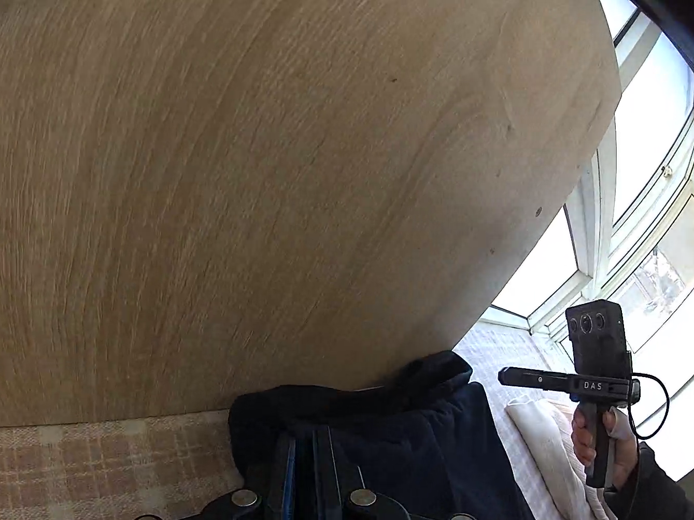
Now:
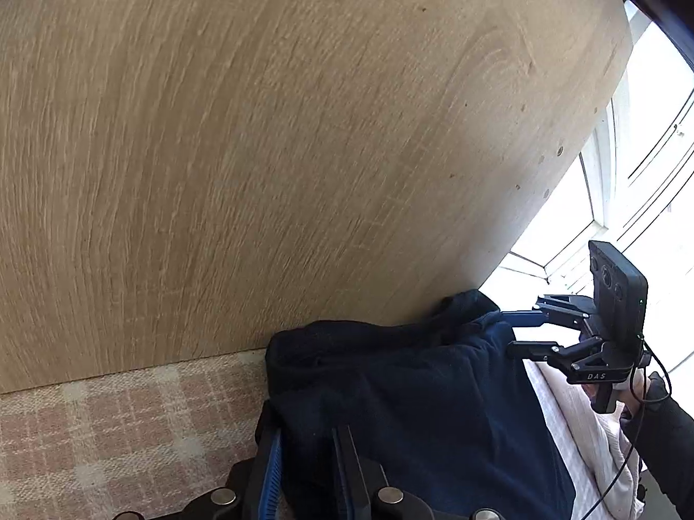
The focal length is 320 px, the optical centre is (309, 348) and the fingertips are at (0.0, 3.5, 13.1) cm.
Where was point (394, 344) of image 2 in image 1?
[357, 410]
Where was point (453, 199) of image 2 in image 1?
[427, 268]
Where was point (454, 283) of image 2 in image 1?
[427, 342]
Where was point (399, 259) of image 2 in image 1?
[369, 328]
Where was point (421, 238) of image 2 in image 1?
[392, 307]
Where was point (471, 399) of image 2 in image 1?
[435, 462]
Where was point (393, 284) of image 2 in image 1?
[362, 351]
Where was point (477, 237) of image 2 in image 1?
[452, 303]
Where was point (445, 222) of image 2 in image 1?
[418, 291]
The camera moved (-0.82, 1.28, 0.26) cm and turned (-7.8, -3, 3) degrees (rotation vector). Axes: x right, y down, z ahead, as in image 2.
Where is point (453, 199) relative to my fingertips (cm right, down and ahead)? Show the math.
Same point in image 1: (427, 268)
Lens distortion: too large to triangulate
Depth by eye: about 15.1 cm
Right of the camera: about 8.1 cm
Down from the camera: about -8.3 cm
From the fingertips = (right, down, depth) - fingertips = (8.1, -8.3, 15.1) - (0.0, 3.5, 13.1) = (8.1, -11.8, 2.0) cm
Would closing now pinch that exact spot? no
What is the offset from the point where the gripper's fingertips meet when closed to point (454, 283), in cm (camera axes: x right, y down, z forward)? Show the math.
Same point in image 1: (427, 342)
Lens distortion: too large to triangulate
Depth by eye: about 23.5 cm
Right of the camera: about 11.7 cm
Down from the camera: about -5.3 cm
From the fingertips = (right, down, depth) - fingertips = (11.7, -5.3, 23.5) - (0.0, 3.5, 13.1) = (11.7, -8.8, 10.4) cm
Would closing now pinch that exact spot? no
